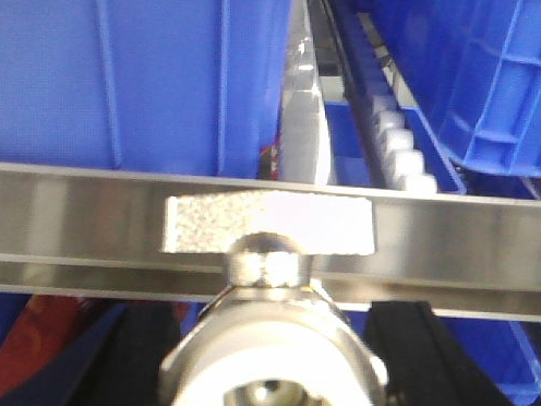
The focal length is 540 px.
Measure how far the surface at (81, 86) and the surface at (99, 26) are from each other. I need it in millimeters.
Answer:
38 mm.
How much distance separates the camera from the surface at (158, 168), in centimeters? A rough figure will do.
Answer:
33 cm.
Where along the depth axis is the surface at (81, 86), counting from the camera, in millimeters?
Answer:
290 mm.
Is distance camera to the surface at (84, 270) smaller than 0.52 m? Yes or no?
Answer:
Yes.
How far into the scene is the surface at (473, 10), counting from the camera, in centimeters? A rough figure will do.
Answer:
36 cm.
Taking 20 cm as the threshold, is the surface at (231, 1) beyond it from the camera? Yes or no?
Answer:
Yes.
